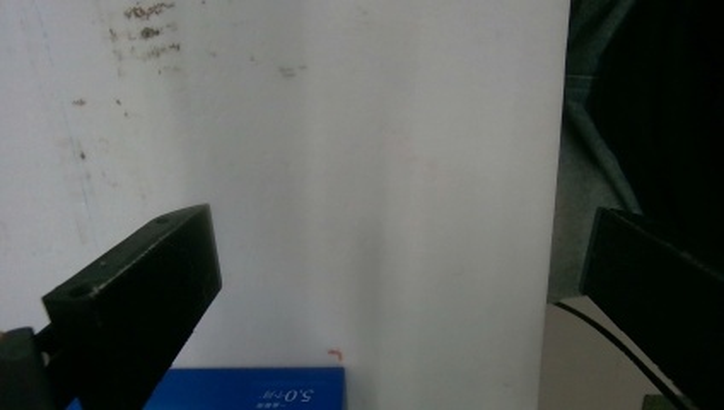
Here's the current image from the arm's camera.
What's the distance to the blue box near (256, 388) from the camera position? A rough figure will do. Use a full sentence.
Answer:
From where the picture was taken, the blue box near (256, 388) is about 241mm away.
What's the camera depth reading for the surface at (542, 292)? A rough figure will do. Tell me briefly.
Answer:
From the lens, the surface at (542, 292) is about 249mm away.
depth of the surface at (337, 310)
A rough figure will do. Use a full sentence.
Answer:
The range from the camera to the surface at (337, 310) is 252mm.
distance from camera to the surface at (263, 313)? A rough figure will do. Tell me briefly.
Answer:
The surface at (263, 313) sits 253mm from the camera.
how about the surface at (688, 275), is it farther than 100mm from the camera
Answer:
no
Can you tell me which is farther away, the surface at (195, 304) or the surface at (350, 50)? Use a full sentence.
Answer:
Between the surface at (195, 304) and the surface at (350, 50), the more distant from the lens is the surface at (350, 50).
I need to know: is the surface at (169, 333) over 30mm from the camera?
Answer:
yes
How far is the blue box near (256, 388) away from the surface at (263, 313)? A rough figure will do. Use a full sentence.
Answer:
Measured in 3D, the distance from the blue box near (256, 388) to the surface at (263, 313) is 47mm.
